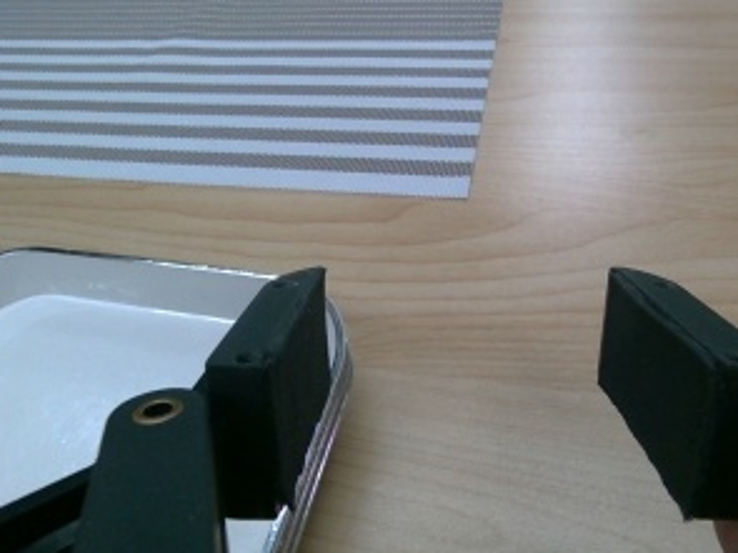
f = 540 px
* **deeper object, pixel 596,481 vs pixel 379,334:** pixel 379,334
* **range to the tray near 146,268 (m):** 0.195
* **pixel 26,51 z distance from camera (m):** 0.408
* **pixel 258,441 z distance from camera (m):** 0.076
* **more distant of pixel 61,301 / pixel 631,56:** pixel 631,56
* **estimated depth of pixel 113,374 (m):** 0.193
